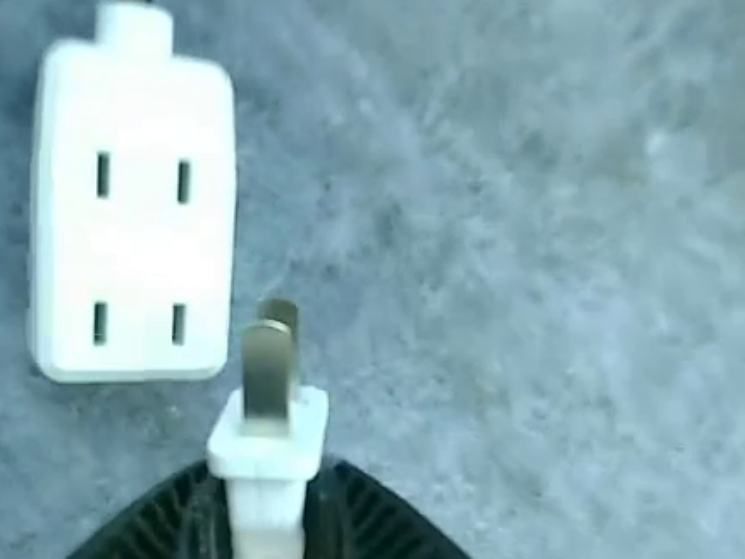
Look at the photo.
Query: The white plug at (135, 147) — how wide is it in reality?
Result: 0.03 m
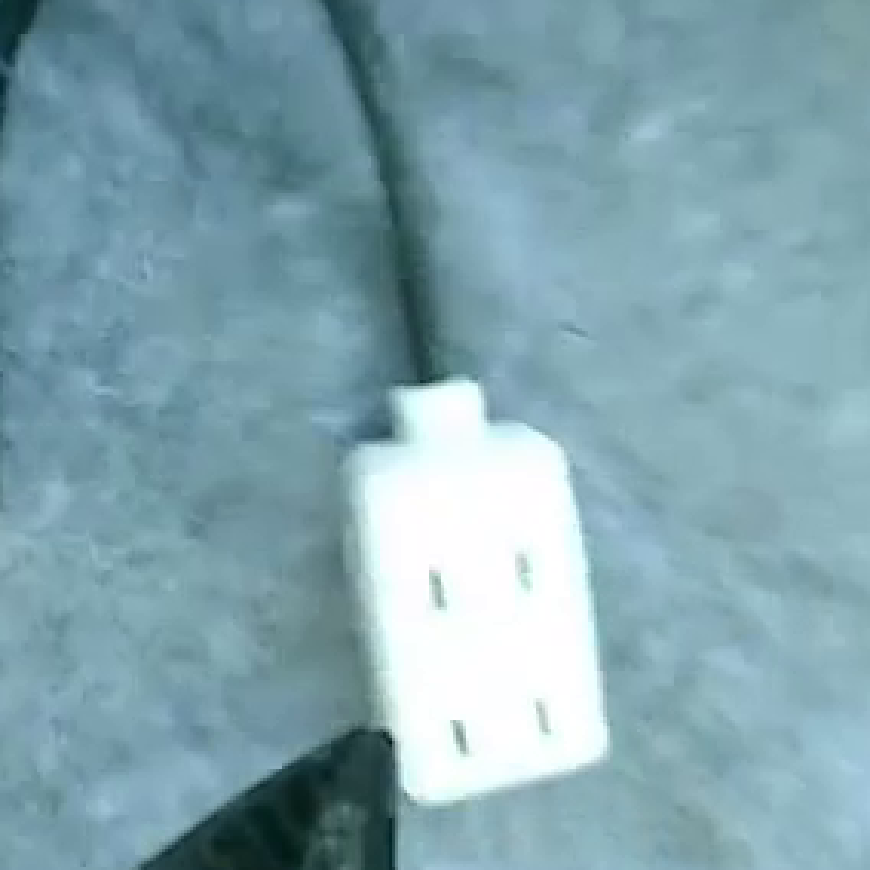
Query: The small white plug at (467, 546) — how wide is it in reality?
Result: 0.03 m
